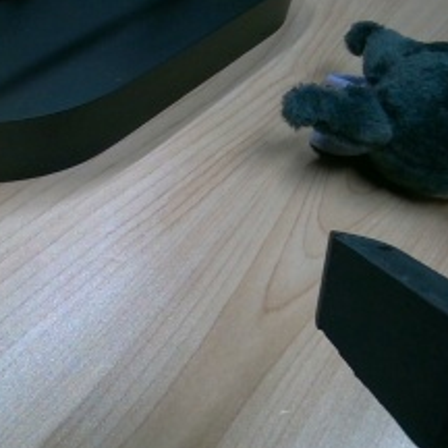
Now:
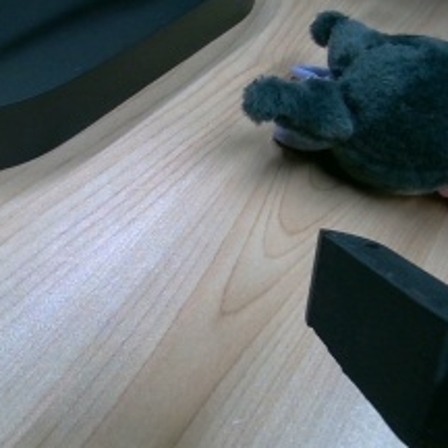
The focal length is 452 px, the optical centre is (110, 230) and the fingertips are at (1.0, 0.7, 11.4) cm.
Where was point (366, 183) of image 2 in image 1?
[404, 187]
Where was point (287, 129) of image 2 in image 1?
[325, 134]
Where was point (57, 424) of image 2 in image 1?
[110, 409]
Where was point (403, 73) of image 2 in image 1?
[442, 79]
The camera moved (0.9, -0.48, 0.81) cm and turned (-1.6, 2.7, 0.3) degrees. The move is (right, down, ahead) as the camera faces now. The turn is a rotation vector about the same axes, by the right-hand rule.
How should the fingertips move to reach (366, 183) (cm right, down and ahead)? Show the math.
In image 1: (404, 187)
Lens distortion: small
With the camera's turn undone = (404, 187) rotated by (1.6, -2.7, -0.3) degrees = (375, 174)
Parallax in x = 375 − 366 = 9 px, too small to triangulate
Depth by eye ≈ 17.9 cm
Right of the camera = (x − centre x) × depth ÷ focal length = (366 − 110) × 17.9 ÷ 452 = 10.1 cm
Down from the camera = (y − centre y) × depth ÷ focal length = (183 − 230) × 17.9 ÷ 452 = -1.9 cm
Offset = (right, down, depth) − fingertips = (10.1, -1.9, 17.9) − (1.0, 0.7, 11.4) = (9.1, -2.6, 6.5) cm
If I closed now, would that point be between the fingertips? no
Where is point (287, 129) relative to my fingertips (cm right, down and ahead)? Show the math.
In image 1: (325, 134)
Lens distortion: small, but the shift is too small to rely on once the turn is undone
Depth by eye ≈ 17.4 cm
Right of the camera = (x − centre x) × depth ÷ focal length = (287 − 110) × 17.4 ÷ 452 = 6.8 cm
Down from the camera = (y − centre y) × depth ÷ focal length = (129 − 230) × 17.4 ÷ 452 = -3.9 cm
Offset = (right, down, depth) − fingertips = (6.8, -3.9, 17.4) − (1.0, 0.7, 11.4) = (5.8, -4.6, 6.0) cm
If I closed now, would that point be between the fingertips? no
